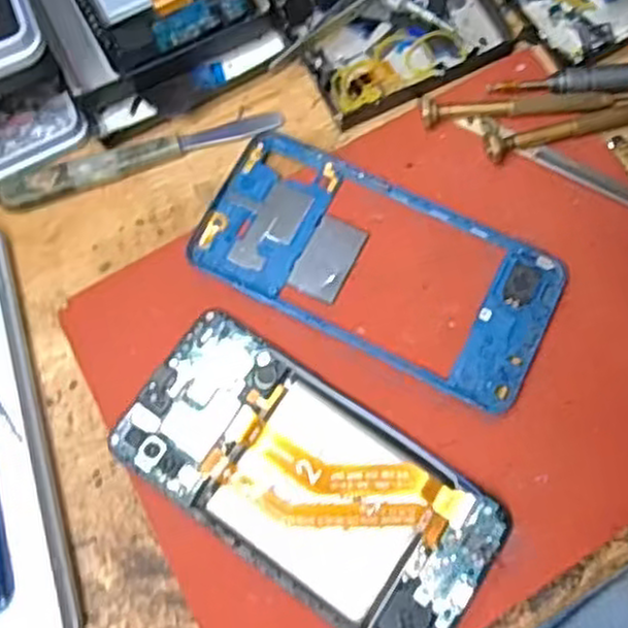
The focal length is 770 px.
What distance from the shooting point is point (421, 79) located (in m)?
0.362

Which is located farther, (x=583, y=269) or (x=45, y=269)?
(x=45, y=269)

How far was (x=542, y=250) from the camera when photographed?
33.3 centimetres

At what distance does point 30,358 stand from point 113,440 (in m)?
0.057

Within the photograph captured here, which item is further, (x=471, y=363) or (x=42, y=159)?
(x=42, y=159)

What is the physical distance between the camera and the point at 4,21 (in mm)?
312

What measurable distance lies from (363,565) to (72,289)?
0.175 m

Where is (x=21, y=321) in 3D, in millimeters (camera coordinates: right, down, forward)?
(-127, 1, 355)

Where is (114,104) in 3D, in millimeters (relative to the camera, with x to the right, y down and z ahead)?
(-95, -102, 373)

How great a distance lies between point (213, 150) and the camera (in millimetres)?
370

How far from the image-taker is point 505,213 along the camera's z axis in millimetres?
340

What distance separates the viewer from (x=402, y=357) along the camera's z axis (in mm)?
331

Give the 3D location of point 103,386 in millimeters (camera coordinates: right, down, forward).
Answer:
(-88, 29, 343)

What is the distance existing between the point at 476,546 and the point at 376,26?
9.62 inches

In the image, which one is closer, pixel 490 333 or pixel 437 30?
pixel 490 333

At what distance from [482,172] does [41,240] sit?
0.206m

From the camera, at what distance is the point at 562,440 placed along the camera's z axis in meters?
0.315

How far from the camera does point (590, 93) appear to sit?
0.341 metres

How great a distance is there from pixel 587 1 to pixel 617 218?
0.388 feet

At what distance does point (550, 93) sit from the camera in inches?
13.52

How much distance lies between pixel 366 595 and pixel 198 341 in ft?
0.398
